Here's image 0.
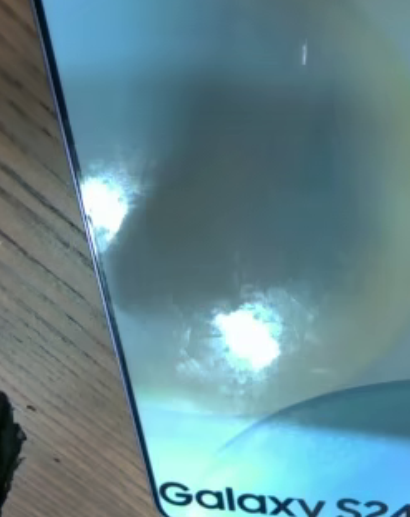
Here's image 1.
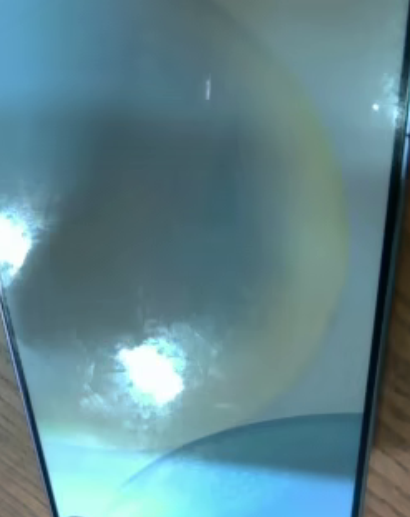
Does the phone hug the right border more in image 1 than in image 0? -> No.
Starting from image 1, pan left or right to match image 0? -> Left.
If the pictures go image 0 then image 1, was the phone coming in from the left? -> No.
